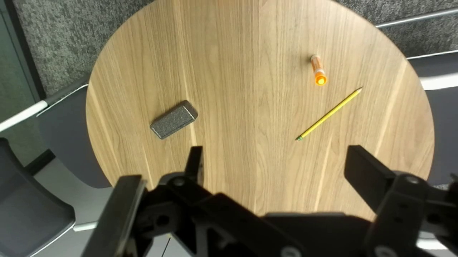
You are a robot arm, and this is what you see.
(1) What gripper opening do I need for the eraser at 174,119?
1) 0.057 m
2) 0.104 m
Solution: 1
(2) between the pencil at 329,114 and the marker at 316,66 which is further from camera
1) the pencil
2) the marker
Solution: 1
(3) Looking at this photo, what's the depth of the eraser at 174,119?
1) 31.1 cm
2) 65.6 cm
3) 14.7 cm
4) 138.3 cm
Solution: 2
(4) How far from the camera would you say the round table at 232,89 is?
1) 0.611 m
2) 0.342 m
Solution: 1
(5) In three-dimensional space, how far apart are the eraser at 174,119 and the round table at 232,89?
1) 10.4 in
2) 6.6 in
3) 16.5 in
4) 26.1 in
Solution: 2
